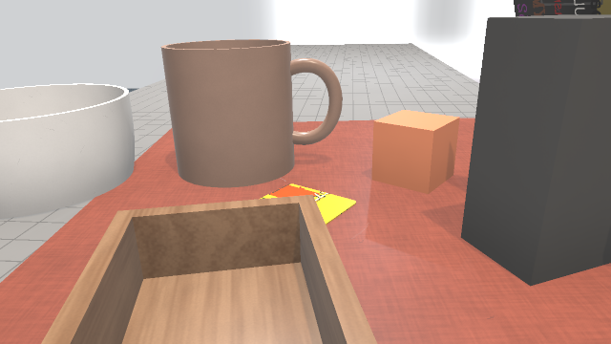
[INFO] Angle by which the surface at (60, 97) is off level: 89°
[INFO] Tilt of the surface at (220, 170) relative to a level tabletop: 90°
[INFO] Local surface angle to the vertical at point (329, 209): 90°
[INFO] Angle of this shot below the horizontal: 21°
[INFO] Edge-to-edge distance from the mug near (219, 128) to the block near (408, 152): 3.4 cm
